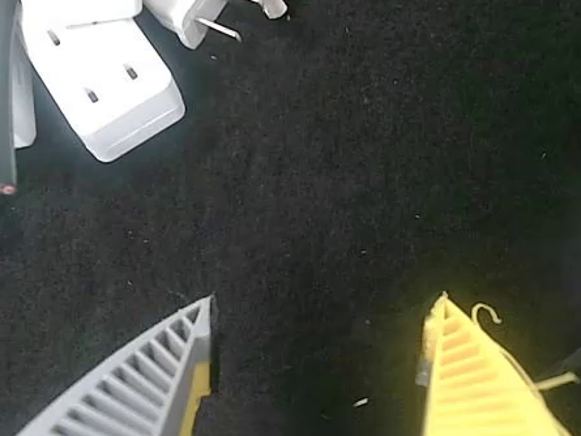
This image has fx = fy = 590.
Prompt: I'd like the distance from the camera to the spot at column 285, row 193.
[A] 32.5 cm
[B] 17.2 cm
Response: B

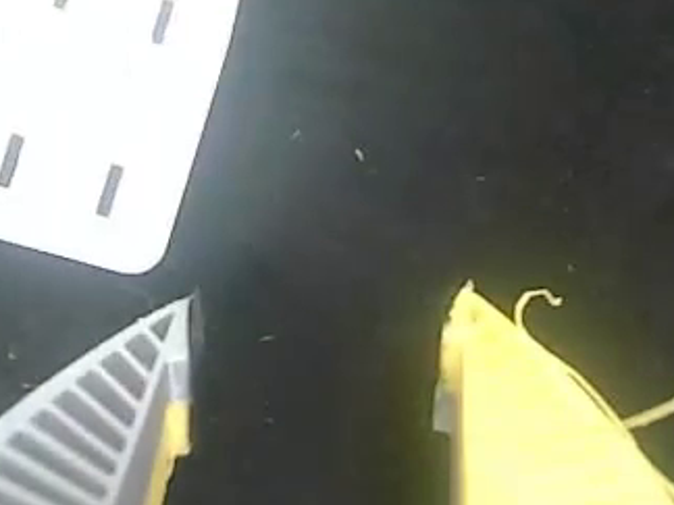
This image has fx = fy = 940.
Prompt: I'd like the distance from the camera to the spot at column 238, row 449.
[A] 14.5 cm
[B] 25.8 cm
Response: A

